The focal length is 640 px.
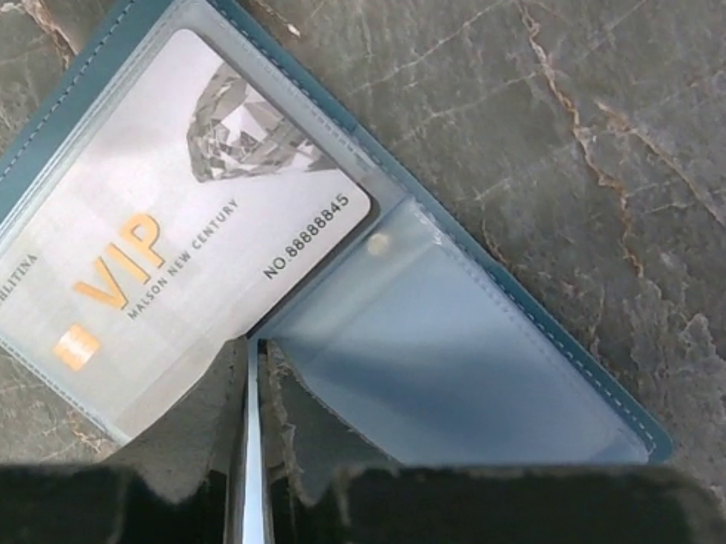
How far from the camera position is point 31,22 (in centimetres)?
14.2

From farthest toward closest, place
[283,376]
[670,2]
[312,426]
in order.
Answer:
[670,2] → [283,376] → [312,426]

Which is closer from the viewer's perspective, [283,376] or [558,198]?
[283,376]

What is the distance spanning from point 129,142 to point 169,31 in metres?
0.024

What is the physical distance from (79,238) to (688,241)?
0.433 feet

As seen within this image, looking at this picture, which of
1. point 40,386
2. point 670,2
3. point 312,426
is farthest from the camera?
point 40,386

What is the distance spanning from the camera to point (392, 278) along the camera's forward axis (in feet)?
0.472

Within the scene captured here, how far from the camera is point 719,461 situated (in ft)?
0.519

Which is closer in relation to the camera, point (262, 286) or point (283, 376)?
point (283, 376)

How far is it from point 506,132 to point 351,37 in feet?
0.128

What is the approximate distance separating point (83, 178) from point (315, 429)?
0.082 meters

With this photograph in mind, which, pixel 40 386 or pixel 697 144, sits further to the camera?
pixel 40 386

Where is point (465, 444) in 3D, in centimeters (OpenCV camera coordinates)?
(2.2, 3.9, 14.9)

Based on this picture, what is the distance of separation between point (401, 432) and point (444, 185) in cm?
5.7

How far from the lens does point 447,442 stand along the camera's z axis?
14.9 centimetres

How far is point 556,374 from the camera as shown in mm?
145

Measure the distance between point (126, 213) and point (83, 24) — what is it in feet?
0.156

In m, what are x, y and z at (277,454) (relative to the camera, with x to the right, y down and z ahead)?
(-0.011, 0.023, 0.081)

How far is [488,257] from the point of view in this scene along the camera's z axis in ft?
0.485

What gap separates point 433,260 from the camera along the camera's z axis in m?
0.143

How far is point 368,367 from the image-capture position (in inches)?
5.85

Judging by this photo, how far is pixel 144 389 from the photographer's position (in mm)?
149

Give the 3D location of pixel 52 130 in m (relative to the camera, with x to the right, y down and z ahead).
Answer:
(-0.072, -0.033, 0.139)
